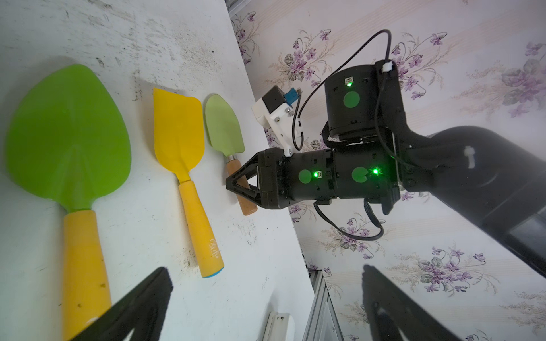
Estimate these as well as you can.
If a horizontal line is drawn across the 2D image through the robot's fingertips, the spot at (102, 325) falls below it.
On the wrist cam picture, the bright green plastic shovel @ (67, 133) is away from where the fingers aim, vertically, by 1.7 inches up.
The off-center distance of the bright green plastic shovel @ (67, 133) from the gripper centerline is 6.2 inches to the left.
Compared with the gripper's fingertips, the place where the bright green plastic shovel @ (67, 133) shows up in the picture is higher.
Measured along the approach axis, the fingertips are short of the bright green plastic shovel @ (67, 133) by 3.2 inches.
